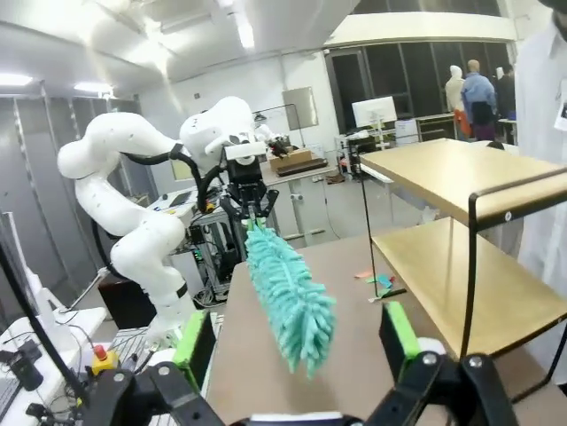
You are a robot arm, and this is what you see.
Input: camera to pixel 163,314 distance pls
Roughly is fine. Answer in a sentence.
Output: Pixel 163,314 is at a depth of 0.9 m.
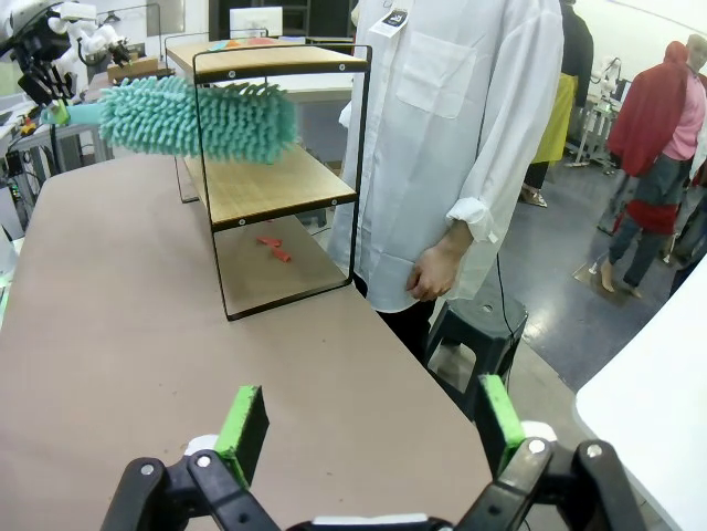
Input: camera to pixel 612,387 distance pls
Roughly is fine. Answer in a sentence.
Output: Pixel 612,387 is at a depth of 0.5 m.
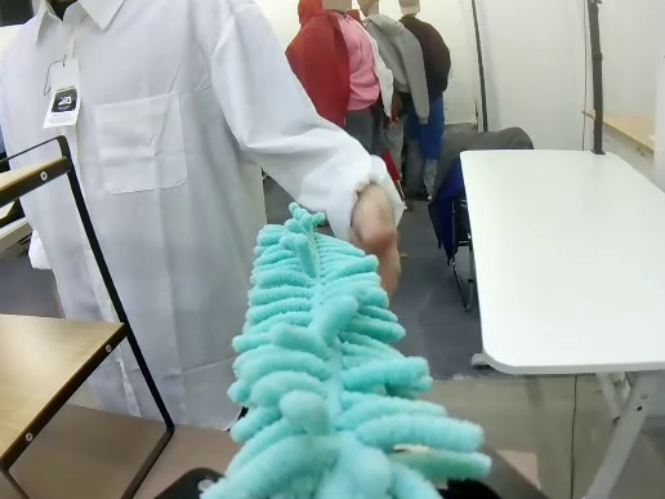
Input: camera to pixel 166,18 distance pls
Roughly is fine. Answer in a sentence.
Output: Pixel 166,18 is at a depth of 0.5 m.
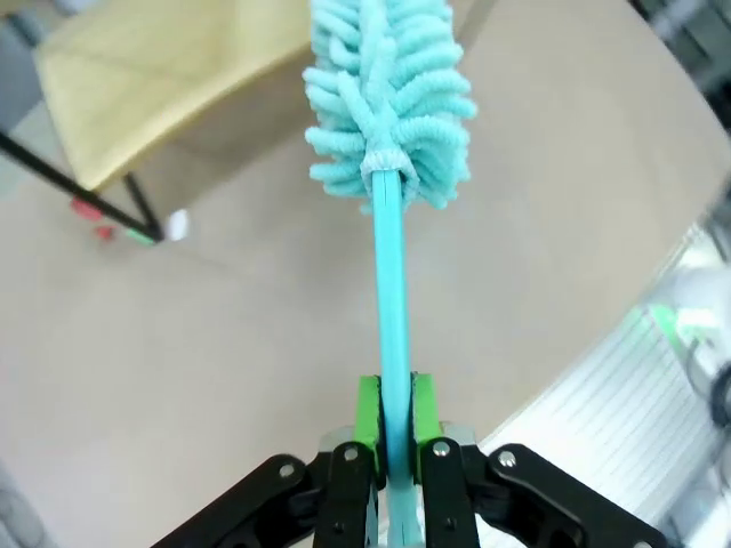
Input: camera to pixel 675,498 distance pls
Roughly is fine. Answer in a sentence.
Output: Pixel 675,498 is at a depth of 0.6 m.
